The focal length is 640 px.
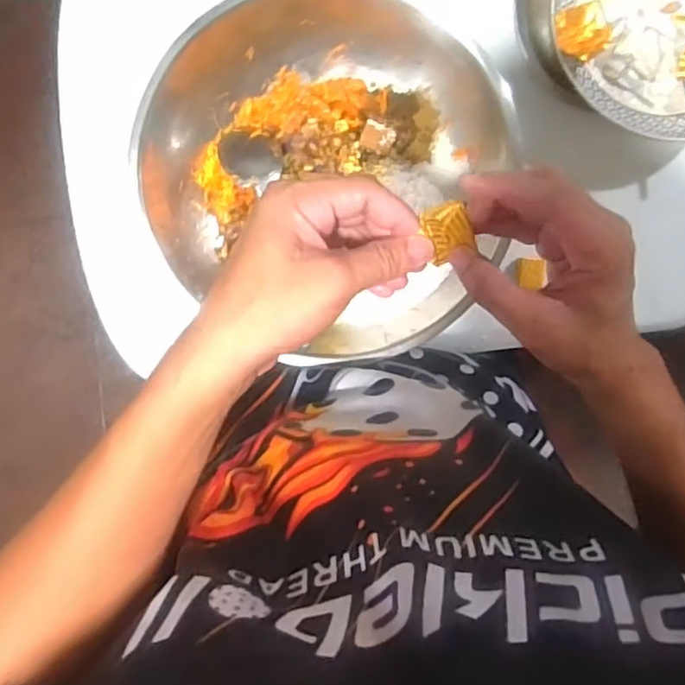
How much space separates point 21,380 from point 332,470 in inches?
45.13

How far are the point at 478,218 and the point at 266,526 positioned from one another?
7.88 inches

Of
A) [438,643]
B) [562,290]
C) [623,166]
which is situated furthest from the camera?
[623,166]

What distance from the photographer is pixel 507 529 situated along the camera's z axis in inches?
12.24

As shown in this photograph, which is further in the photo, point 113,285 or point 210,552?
point 113,285

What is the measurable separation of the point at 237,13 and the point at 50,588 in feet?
1.38

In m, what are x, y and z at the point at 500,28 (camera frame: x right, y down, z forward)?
(0.150, -0.298, 0.570)

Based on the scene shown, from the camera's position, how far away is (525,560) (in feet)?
0.96

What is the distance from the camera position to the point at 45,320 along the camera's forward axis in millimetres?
1317

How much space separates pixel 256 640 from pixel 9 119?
4.015ft

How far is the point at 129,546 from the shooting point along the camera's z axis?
1.092 ft

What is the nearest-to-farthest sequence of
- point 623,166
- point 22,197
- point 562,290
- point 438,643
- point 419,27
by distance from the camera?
point 438,643 → point 562,290 → point 419,27 → point 623,166 → point 22,197

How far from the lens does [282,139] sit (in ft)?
1.86

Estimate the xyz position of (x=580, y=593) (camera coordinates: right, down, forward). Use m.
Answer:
(0.098, 0.101, 0.273)

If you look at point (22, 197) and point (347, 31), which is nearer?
point (347, 31)

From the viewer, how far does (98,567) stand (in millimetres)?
327

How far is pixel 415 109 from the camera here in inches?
22.61

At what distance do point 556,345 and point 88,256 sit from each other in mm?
458

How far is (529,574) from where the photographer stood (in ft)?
0.93

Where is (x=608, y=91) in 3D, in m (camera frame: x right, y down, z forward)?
(0.251, -0.235, 0.568)

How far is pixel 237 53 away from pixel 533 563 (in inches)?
17.75

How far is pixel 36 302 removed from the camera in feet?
4.29

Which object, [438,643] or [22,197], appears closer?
[438,643]
